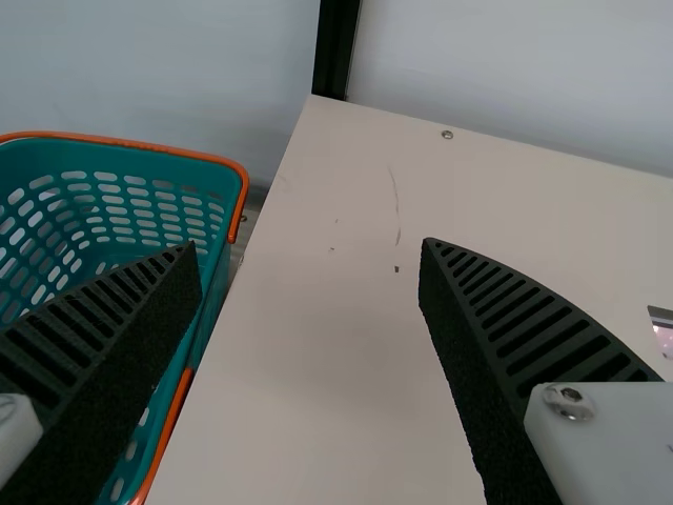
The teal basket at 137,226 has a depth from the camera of 55cm.
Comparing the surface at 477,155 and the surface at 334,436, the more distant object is the surface at 477,155.
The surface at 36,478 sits 6cm from the camera.
